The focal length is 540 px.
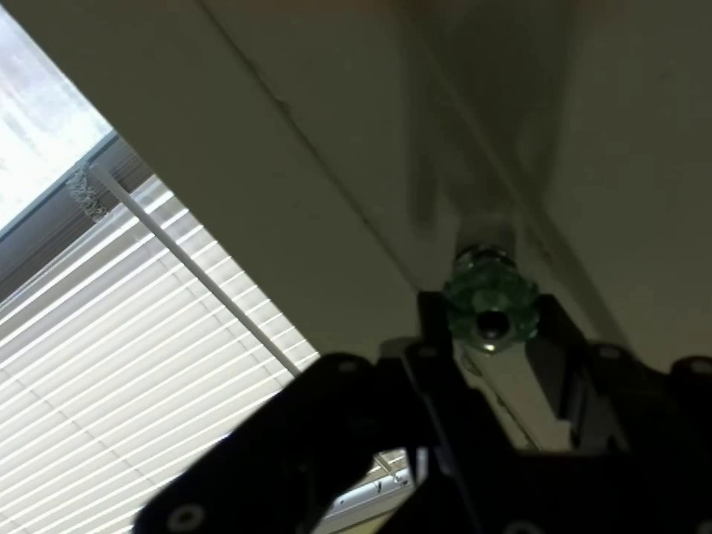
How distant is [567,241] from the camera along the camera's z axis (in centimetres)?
17.0

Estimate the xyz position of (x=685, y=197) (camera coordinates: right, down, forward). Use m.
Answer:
(0.100, -0.021, 0.160)

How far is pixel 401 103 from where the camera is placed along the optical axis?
0.156 meters

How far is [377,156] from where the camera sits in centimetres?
16.4

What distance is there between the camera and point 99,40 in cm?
15.6

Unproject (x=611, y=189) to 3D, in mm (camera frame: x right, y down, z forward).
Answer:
(77, -24, 161)

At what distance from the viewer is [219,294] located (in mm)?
578

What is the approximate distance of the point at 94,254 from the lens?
0.565m

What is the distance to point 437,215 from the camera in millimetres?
171

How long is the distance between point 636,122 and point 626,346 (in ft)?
0.260

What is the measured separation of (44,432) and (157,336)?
0.229 m

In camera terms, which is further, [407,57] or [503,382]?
[503,382]

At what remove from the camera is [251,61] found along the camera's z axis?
0.507 ft

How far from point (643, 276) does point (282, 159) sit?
12.2cm

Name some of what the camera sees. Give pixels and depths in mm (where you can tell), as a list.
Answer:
- window blind (92,386)
- green glass knob (492,285)
- cream cabinet (692,186): 158 mm

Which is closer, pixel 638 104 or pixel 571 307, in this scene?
pixel 638 104

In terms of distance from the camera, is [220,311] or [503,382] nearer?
[503,382]

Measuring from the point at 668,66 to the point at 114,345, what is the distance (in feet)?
2.002
